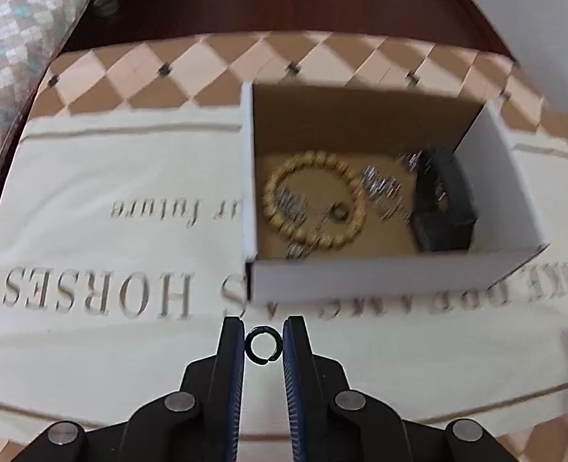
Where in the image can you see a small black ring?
(262, 344)

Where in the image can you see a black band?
(442, 203)

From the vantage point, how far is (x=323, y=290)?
0.217 meters

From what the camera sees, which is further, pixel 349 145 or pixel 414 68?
pixel 414 68

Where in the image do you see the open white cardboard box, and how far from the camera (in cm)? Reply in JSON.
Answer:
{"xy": [389, 272], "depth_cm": 19.7}

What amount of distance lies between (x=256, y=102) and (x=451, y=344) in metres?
0.208

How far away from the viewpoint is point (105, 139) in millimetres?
284

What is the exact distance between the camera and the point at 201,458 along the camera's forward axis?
6.2 centimetres

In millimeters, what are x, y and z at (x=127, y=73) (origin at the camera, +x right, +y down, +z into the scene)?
(-148, -150, 320)

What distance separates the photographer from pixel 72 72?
0.319 metres

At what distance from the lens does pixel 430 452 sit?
0.210 ft

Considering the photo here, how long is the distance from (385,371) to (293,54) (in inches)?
11.49

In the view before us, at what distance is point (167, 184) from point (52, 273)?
0.106 meters

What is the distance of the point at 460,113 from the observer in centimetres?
25.4

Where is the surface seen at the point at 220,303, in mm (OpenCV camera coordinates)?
(-39, 46, 234)

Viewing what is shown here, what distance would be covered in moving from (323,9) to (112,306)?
1258mm

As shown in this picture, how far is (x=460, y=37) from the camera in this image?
3.879ft

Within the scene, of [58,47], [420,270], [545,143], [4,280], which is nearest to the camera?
[420,270]

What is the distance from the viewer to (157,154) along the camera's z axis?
0.280m

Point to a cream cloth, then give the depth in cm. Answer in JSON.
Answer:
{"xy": [134, 365], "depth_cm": 21.0}

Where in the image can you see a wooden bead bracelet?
(311, 203)

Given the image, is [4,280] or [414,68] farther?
[414,68]
